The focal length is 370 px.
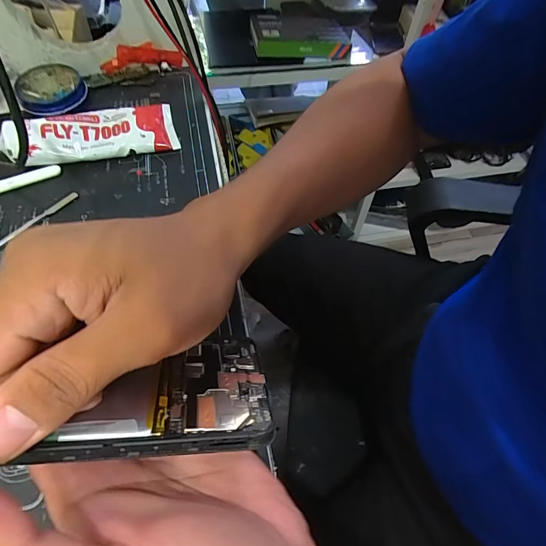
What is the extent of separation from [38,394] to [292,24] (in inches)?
33.95

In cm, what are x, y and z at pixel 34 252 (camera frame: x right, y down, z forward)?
(-8.4, -0.7, 13.1)

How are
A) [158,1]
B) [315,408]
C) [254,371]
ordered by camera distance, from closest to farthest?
[254,371] < [158,1] < [315,408]

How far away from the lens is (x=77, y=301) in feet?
0.44

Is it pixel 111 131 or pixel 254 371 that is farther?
pixel 111 131

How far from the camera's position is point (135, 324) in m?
0.13

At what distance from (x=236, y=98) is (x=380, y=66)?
884 mm

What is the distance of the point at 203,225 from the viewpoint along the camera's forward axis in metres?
0.17

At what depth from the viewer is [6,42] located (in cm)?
36.6

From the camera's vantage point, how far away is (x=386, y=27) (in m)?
0.84

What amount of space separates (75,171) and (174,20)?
0.16 metres

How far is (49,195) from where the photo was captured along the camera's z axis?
1.058 feet

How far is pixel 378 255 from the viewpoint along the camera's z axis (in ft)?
1.83

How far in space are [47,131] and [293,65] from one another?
0.56 metres

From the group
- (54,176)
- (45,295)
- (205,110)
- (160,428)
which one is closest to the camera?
(45,295)

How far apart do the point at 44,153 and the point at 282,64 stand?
54.9 centimetres

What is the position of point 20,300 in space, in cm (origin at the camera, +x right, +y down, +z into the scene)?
(-8.5, 0.9, 12.7)

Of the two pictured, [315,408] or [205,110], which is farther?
[315,408]

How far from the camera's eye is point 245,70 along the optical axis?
69.8 cm

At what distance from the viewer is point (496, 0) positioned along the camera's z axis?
22.5 cm

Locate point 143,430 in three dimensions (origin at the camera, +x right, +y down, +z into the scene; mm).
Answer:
(-52, 63, 150)

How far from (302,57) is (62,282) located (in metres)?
0.75

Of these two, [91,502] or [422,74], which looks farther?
[422,74]
